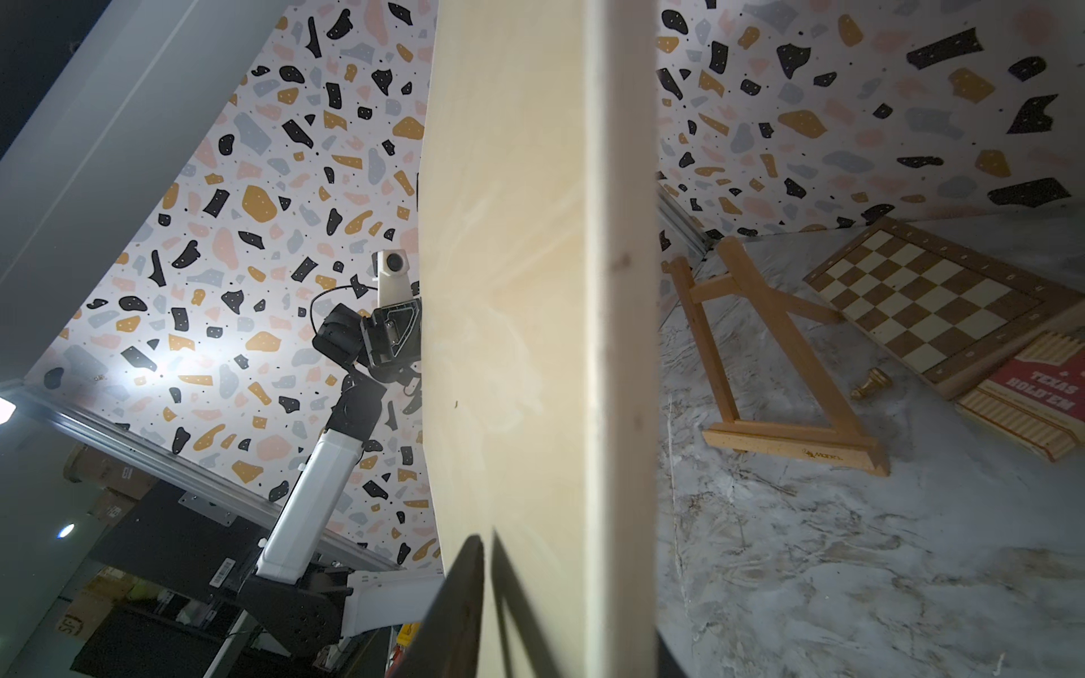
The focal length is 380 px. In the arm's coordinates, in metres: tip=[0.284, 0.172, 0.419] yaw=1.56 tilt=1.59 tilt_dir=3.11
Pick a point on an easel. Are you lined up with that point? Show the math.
Easel: pixel (793, 447)
Spot straight below the gripper: (537, 553)
Offset right in the image ≈ 0.050 m
Offset up in the image ≈ 0.270 m
Image right, in the arm's axes = (cos(yaw), sin(yaw)) = (cos(1.56), sin(1.56)) = (0.011, 1.000)
Image up, in the arm's axes = (-sin(yaw), cos(yaw)) = (-1.000, 0.011)
Move = offset right × image right + offset up × image up = 0.050 × (0.011, 1.000) + 0.270 × (-1.000, 0.011) = (-0.269, 0.053) m
New position = tip + move = (0.284, 0.172) + (-0.269, 0.053) = (0.015, 0.225) m
Distance to move = √((-0.269)² + 0.053²) = 0.274 m
Lined up (within 0.02 m)? 0.274 ≥ 0.02, so no
